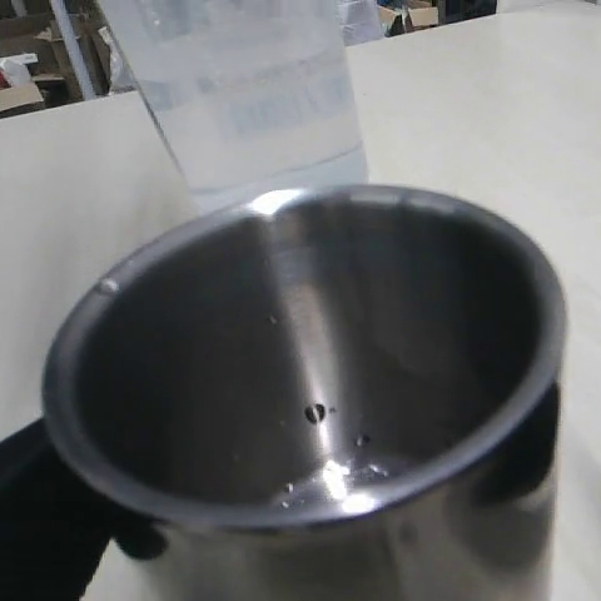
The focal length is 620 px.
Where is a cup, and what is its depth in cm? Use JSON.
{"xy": [309, 377], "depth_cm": 13.3}
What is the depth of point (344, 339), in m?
0.129
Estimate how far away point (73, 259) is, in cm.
28.3
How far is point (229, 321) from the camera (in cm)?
11.8
